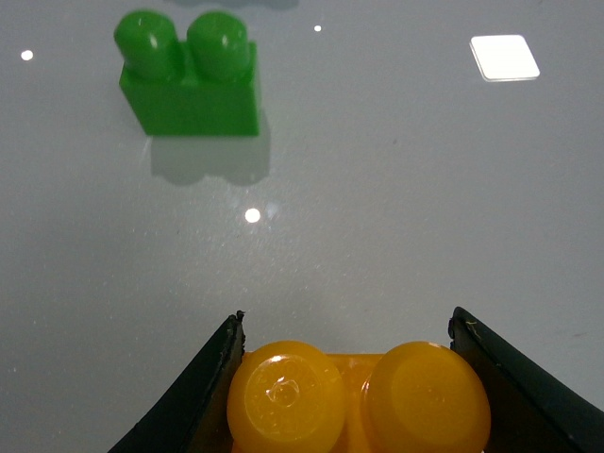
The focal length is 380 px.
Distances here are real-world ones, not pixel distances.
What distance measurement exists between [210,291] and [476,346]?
125mm

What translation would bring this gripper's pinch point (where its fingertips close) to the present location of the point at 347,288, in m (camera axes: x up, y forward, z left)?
(-0.006, 0.078, -0.013)

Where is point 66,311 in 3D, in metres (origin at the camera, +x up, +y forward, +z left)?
(-0.037, 0.172, 0.108)

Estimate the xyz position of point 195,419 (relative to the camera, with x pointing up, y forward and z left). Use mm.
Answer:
(-33, 65, 18)

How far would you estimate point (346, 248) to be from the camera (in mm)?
189

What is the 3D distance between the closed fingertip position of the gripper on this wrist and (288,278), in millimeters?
81

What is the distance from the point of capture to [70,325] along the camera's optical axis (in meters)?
0.17

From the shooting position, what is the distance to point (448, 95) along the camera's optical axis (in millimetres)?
235

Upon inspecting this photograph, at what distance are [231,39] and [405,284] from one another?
139 mm

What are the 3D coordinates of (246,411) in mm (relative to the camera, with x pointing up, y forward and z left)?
(-36, 74, 11)

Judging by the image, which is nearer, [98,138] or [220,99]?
[220,99]

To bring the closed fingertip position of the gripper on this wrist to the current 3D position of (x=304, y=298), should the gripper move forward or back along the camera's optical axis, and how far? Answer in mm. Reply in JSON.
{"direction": "forward", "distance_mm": 75}

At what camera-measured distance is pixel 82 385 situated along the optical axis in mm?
160

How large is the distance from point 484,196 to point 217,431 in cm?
18.5

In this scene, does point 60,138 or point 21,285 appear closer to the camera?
point 21,285

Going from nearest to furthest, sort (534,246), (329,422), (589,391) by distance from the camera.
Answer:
1. (329,422)
2. (589,391)
3. (534,246)

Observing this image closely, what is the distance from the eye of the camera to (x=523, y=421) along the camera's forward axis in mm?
69

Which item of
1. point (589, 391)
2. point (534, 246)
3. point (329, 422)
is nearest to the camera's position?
point (329, 422)

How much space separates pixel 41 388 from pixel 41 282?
48 mm

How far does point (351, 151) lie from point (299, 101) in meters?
0.05

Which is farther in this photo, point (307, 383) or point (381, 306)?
point (381, 306)

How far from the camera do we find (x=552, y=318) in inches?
7.01

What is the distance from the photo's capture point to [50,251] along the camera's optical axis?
18.3 centimetres

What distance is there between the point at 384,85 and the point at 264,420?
8.47 inches

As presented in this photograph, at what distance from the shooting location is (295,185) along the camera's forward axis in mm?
202

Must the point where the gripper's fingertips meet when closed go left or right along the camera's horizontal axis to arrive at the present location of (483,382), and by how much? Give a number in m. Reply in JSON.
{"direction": "right", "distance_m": 0.030}

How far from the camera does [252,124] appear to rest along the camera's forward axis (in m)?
0.20
